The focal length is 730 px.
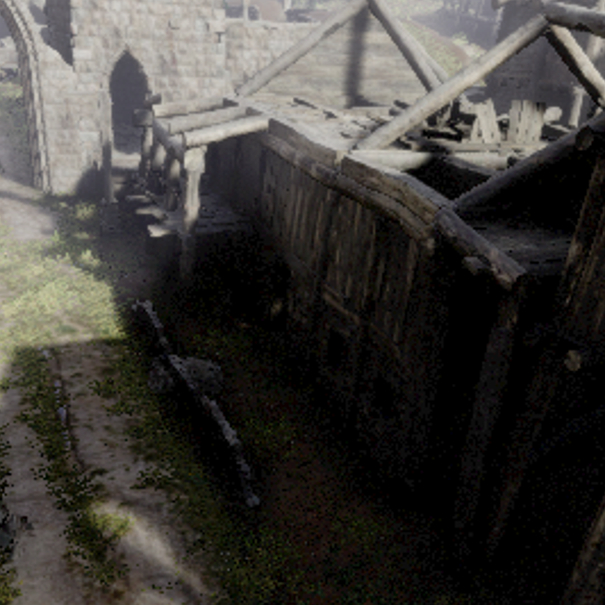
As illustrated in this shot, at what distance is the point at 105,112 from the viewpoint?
85.4 ft

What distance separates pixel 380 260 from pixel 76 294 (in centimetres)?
1080

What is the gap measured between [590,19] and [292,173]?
24.8 feet

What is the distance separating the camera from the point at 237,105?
23.8 meters

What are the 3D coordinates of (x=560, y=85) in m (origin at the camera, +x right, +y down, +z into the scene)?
(9.89, -8.01, 29.95)

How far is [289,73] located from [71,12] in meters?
9.33

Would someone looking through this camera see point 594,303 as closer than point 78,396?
Yes

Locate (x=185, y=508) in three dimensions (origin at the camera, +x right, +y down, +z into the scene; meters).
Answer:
(-2.31, 4.08, 13.81)

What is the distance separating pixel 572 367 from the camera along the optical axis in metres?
10.4

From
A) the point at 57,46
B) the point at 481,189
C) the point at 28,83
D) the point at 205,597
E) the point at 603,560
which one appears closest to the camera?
the point at 603,560

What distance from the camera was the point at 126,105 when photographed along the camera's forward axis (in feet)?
120

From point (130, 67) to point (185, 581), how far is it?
95.7 feet

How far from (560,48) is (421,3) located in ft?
212

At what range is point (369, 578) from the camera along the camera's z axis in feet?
41.3

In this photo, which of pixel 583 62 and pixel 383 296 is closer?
pixel 383 296

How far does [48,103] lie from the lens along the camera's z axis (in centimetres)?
2980

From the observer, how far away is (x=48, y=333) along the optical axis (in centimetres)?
2007

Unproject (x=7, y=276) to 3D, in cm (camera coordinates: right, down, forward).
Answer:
(-908, -64, 2287)

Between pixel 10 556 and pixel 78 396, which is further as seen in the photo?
pixel 78 396

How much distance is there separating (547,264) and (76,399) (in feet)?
36.1

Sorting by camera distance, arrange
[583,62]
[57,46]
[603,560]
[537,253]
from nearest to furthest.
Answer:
[603,560], [537,253], [583,62], [57,46]

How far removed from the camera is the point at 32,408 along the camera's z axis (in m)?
16.6

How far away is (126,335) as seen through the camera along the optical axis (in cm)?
2024
